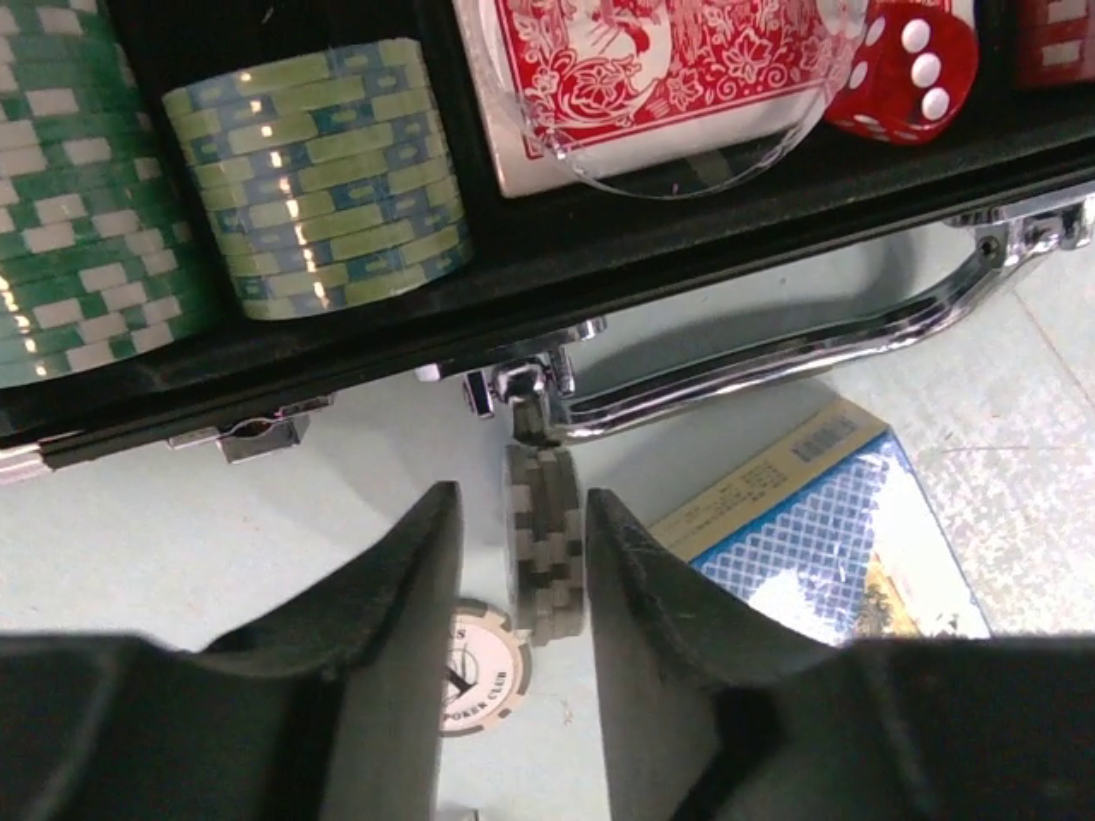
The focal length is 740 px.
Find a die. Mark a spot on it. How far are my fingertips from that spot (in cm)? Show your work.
Where the fingertips would meet: pixel (516, 500), depth ≈ 14.9 cm
Die: pixel (899, 101), depth ≈ 11.6 cm
Forward = object depth - fingertip depth = 11.6 - 14.9 = -3.3 cm
Right of the fingertips ≈ 6.1 cm
Down from the fingertips ≈ -6.7 cm
Total distance = sqrt(forward^2 + right^2 + down^2) = sqrt((-3.3)^2 + 6.1^2 + (-6.7)^2) = 9.6 cm
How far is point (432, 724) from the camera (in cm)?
10.2
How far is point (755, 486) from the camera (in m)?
0.17
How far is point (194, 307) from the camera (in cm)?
11.4
